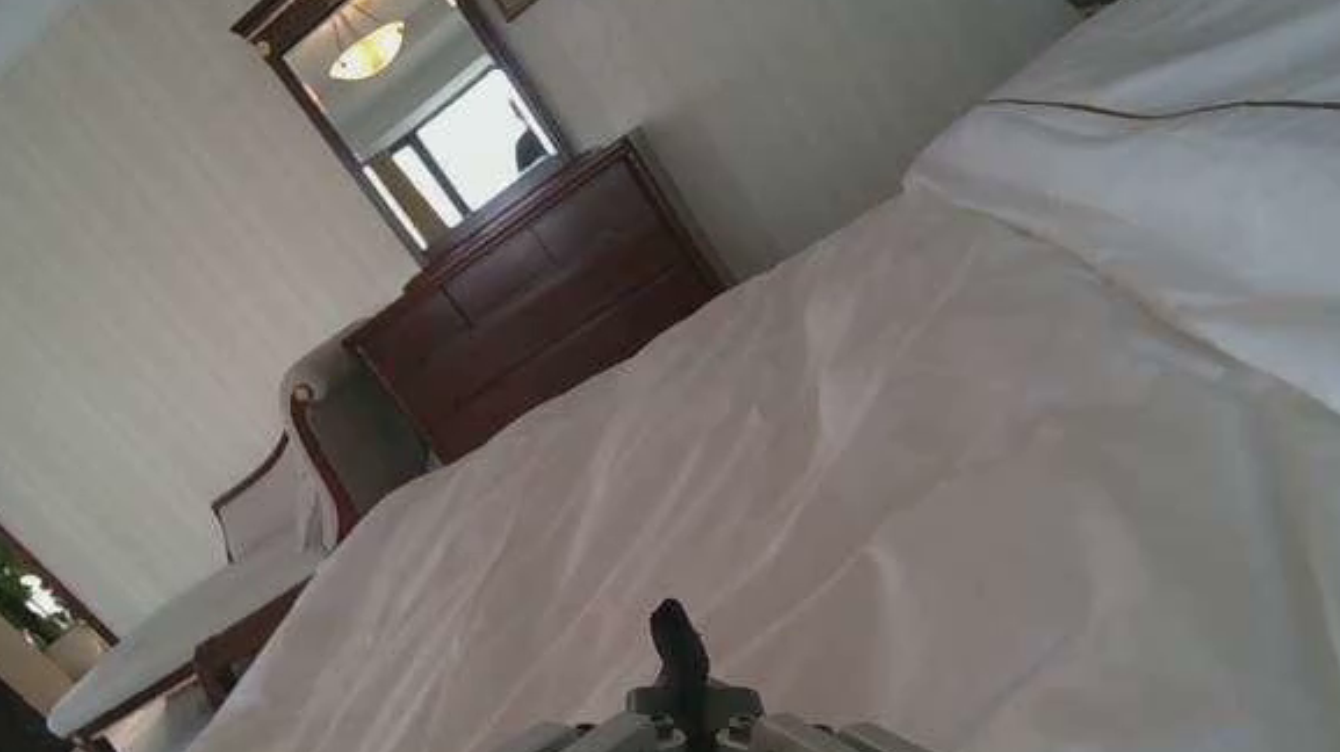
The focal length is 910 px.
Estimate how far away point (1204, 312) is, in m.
0.573
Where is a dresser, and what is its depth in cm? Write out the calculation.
Position in the image: (591, 265)
Opposite edges: (398, 400), (673, 207)
Apparent size = √((673 − 398)² + (400 − 207)²) = 336 px
Real size ≈ 112.9 cm
Distance from the camera = focal length × real size / apparent size = 910 × 112.9 / 336 = 305.8 cm
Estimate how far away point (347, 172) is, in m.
3.254
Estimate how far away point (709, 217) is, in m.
3.260
